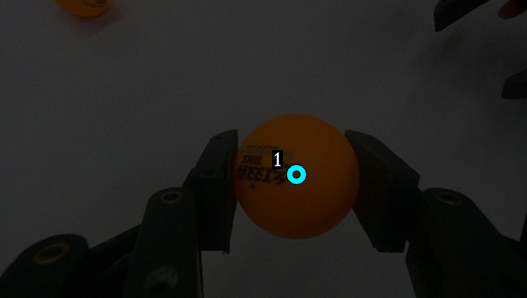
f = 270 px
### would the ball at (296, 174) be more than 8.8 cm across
No

